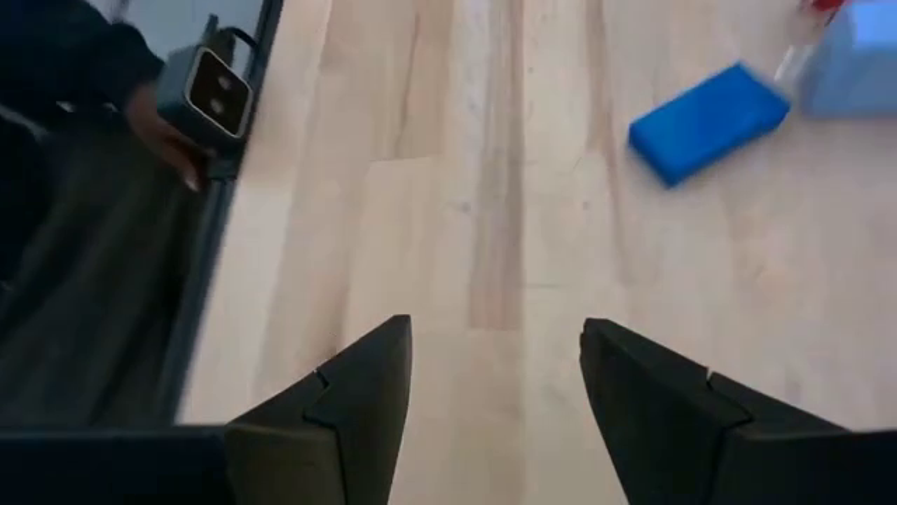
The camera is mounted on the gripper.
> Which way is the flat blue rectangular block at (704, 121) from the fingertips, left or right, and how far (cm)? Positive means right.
10.8
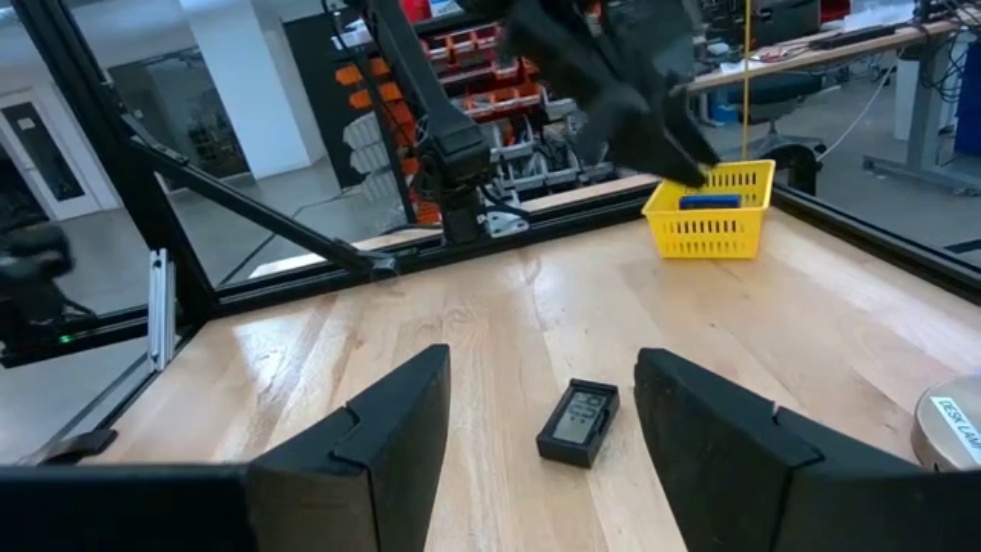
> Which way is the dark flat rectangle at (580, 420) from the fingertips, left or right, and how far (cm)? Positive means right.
4.5
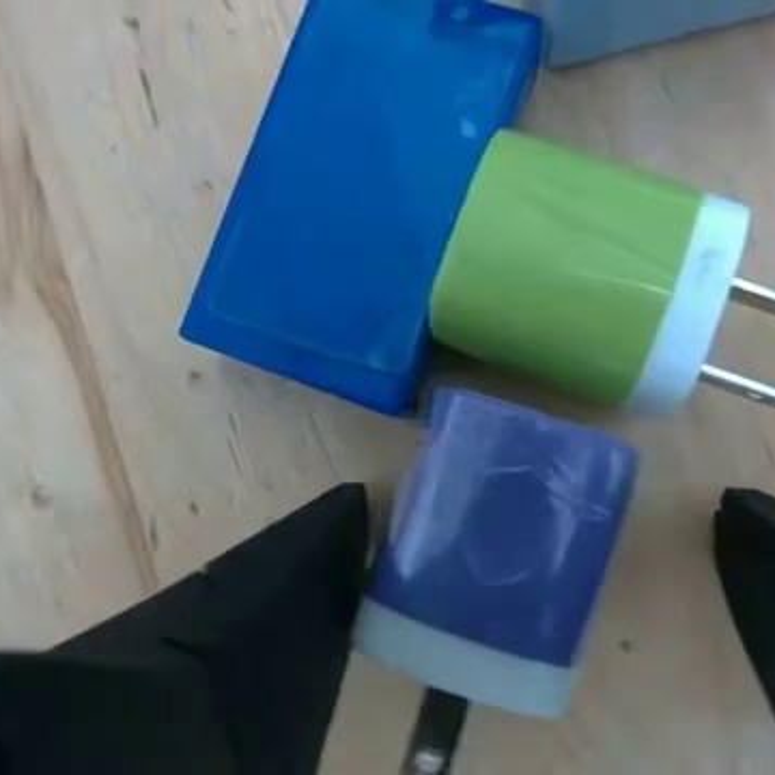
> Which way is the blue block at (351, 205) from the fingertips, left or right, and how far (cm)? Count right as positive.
-2.7
